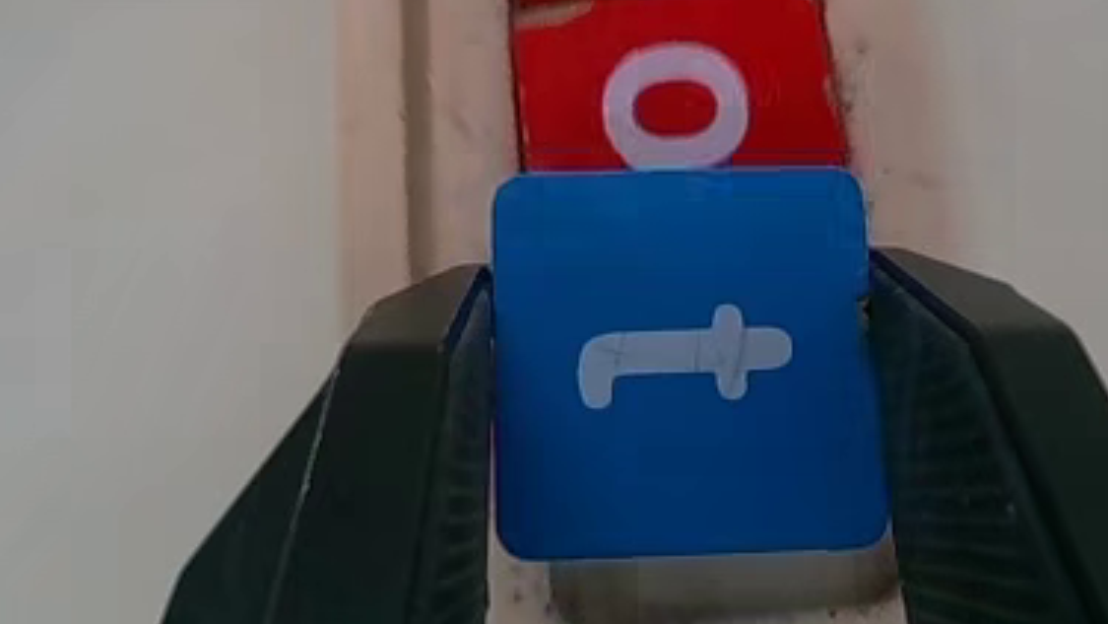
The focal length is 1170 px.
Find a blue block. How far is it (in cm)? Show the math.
Pixel: (681, 347)
Endpoints: (681, 174), (693, 555)
Apparent span = sqrt((693 - 681)^2 + (555 - 174)^2) = 381 px
Actual span ≈ 3.1 cm
Distance = focal length * actual span / apparent span = 1170 * 3.1 / 381 = 9.5 cm
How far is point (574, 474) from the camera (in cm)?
9.2
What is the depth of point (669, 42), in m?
0.118
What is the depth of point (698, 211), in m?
0.097
